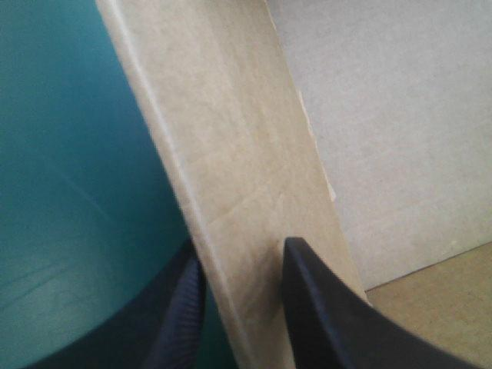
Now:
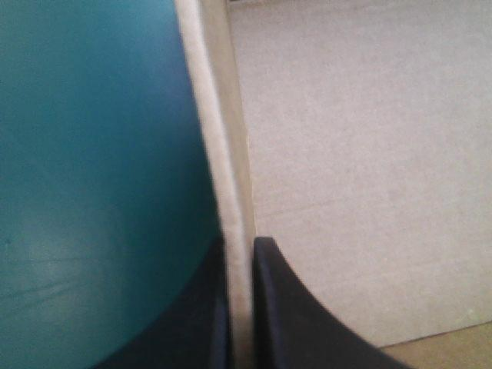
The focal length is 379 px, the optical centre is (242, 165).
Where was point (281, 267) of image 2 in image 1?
on the gripper
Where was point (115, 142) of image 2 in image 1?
[107, 138]
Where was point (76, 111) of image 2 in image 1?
[74, 117]
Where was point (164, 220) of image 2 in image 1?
[153, 196]
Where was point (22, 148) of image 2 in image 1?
[34, 151]
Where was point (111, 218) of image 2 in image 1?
[110, 199]
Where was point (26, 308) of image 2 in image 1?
[48, 281]
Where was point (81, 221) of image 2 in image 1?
[86, 204]
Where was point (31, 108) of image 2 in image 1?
[39, 119]
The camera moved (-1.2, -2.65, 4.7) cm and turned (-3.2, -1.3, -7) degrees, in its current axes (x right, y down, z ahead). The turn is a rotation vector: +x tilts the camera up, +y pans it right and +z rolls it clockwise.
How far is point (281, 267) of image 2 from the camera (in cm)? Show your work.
Same point in image 1: it moves with the camera, so can't triangulate
Estimated depth ≈ 9.6 cm
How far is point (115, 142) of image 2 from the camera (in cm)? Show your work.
Same point in image 1: (107, 138)
Lens distortion: small
With the camera's turn undone = (107, 138) rotated by (3.2, 1.3, 7) degrees = (121, 101)
Shift in y = 101 - 142 = -41 px
Pixels from centre = 101 - 165 = -64 px
Depth = (focal length × move down - pixels from centre × move ahead) / shift = (379 × (-2.65) - (-64) × 4.7) / (-41) = (-1004.35 - (-300.8)) / (-41) = -703.55 / (-41) = 17.2 cm
